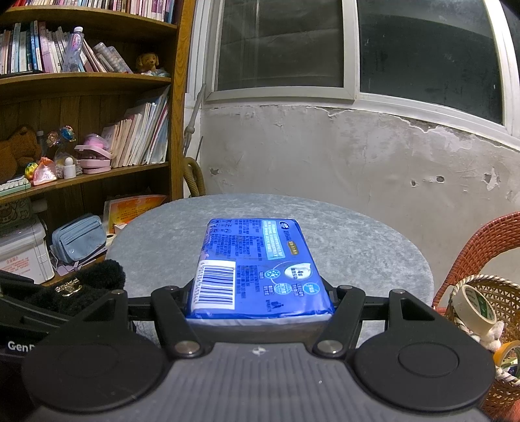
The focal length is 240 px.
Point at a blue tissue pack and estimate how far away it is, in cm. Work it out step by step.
Location: (257, 274)
Edges: (196, 272), (317, 271)
Span in pixels = √((317 − 196)² + (272 − 271)²) = 121 px
Physical span ≈ 5.8 cm
Distance from the camera = focal length × physical span / span in pixels = 240 × 5.8 / 121 = 11.5 cm
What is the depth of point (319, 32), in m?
0.841
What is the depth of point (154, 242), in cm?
38.8
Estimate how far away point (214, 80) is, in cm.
118.2
